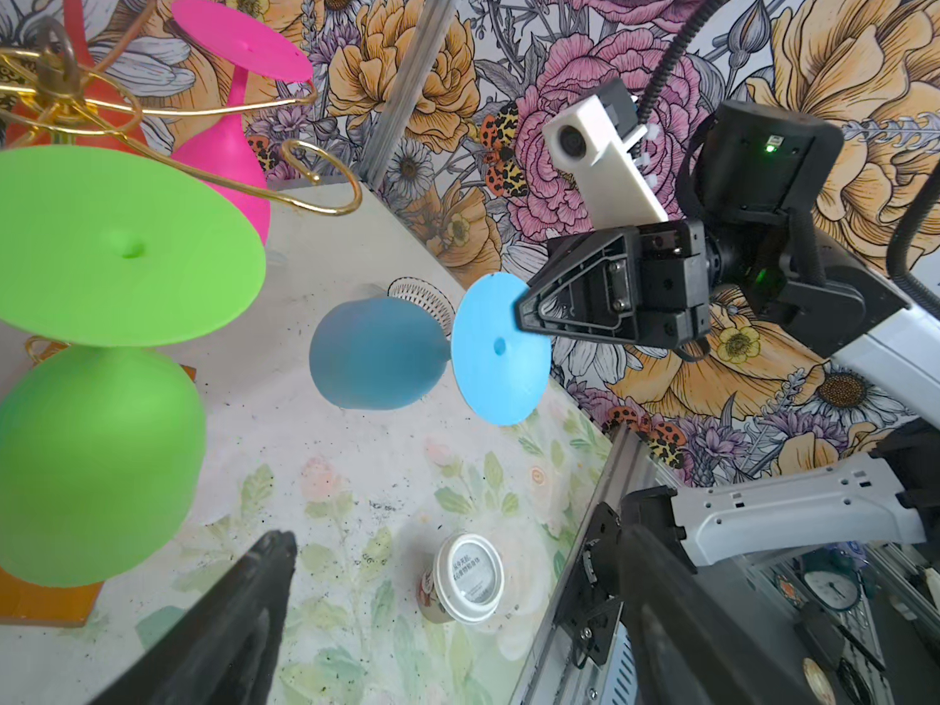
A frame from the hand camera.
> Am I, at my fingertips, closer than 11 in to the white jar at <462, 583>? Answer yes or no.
no
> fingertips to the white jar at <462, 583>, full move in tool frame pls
0.3 in right, 11.8 in down, 7.4 in forward
